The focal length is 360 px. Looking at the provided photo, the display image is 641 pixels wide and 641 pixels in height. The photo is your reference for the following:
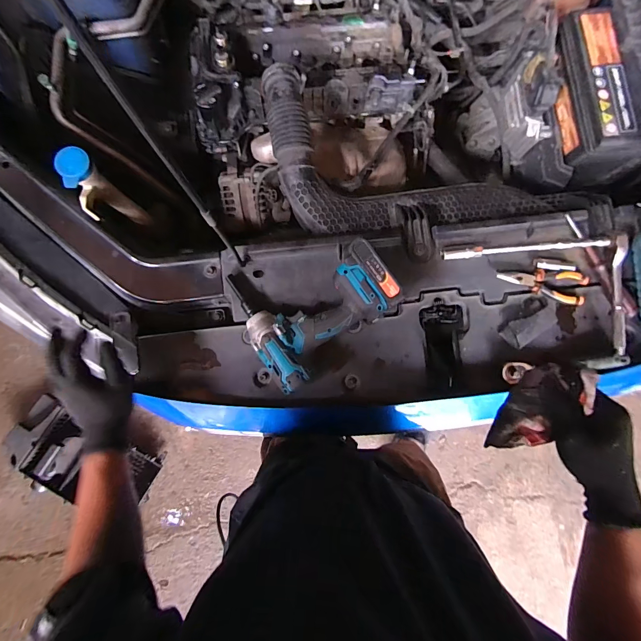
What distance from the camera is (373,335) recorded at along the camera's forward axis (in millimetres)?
590

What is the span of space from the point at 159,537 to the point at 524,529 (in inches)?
51.81

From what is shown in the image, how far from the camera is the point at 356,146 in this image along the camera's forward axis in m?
0.729

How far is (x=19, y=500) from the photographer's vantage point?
1.260 m

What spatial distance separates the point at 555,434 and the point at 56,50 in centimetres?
100.0

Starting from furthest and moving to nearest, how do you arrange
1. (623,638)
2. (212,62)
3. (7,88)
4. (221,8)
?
(221,8) → (212,62) → (7,88) → (623,638)

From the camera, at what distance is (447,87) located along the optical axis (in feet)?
2.444

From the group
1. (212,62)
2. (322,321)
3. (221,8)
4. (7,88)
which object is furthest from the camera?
(221,8)

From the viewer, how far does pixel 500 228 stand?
0.592 m

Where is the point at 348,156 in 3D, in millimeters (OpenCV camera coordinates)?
(55, -323, 704)

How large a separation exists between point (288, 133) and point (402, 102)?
0.969ft

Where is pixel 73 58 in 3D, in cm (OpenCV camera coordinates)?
(-46.2, -49.0, 66.8)

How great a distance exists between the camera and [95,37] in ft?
2.218

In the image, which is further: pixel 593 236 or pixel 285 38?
pixel 285 38

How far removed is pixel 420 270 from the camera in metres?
0.589

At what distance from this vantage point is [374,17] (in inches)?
28.75

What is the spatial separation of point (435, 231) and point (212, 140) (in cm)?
49.0

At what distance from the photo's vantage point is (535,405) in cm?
39.9

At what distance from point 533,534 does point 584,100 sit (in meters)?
1.386

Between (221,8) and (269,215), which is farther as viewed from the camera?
(221,8)

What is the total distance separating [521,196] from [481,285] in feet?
0.616

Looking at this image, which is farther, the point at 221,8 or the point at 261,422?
the point at 221,8

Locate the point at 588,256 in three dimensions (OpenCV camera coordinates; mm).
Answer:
(441, -105, 588)
